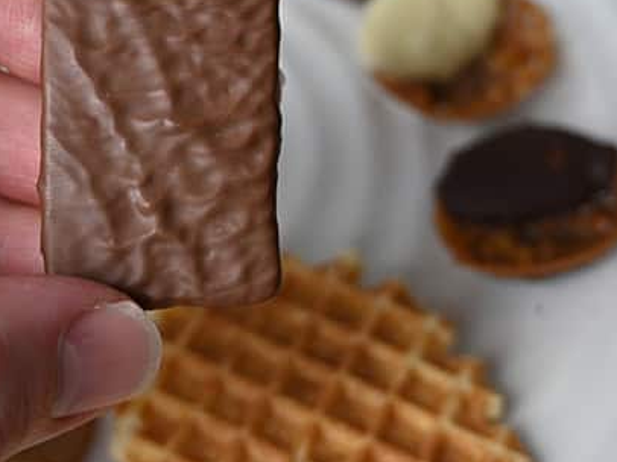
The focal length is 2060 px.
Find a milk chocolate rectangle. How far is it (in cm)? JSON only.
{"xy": [164, 75], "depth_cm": 30.0}
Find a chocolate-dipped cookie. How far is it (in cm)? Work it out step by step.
Pixel: (456, 44)
Edges: (360, 28), (556, 61)
Size in the image = sqrt((556 - 360)^2 + (61 - 28)^2) = 199 px
Actual size ≈ 3.8 cm
Distance from the camera = focal length * actual size / size in the image = 2060 * 3.8 / 199 = 39.3 cm
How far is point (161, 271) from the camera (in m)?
0.30
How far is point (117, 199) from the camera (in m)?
0.30
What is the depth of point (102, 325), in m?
0.29
